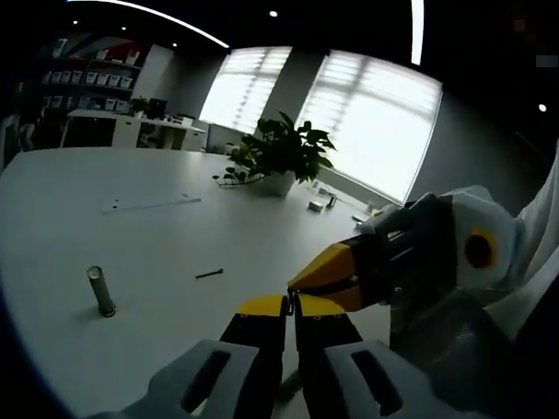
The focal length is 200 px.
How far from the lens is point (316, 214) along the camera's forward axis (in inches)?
32.88

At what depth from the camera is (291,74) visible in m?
2.47

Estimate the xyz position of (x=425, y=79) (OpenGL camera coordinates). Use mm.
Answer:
(1901, 1726, -1572)

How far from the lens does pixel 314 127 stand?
2457mm

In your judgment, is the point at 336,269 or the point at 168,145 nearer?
the point at 336,269

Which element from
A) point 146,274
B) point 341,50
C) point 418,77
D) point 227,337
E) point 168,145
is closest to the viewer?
point 227,337

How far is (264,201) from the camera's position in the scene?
0.73 metres

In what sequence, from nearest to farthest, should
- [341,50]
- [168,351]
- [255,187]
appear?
[168,351]
[255,187]
[341,50]

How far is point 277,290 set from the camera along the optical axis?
1.039 feet

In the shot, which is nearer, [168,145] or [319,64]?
[319,64]

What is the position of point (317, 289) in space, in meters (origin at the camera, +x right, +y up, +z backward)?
(0.025, -0.054, -0.121)

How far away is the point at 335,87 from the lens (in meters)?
2.23

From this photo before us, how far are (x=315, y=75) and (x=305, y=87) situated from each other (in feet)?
0.82

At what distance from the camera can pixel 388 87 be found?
1874 millimetres

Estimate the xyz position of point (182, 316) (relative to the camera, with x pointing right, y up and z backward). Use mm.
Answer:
(-123, -134, -197)

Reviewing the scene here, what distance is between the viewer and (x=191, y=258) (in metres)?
0.30

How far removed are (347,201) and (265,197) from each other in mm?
945

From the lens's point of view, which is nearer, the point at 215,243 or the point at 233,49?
the point at 215,243

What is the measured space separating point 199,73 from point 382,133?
4392 millimetres

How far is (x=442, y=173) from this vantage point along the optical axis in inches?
65.51

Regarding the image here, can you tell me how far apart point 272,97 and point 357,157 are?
160.7 centimetres

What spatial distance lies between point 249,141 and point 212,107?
3474 millimetres

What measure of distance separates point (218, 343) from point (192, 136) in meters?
3.32
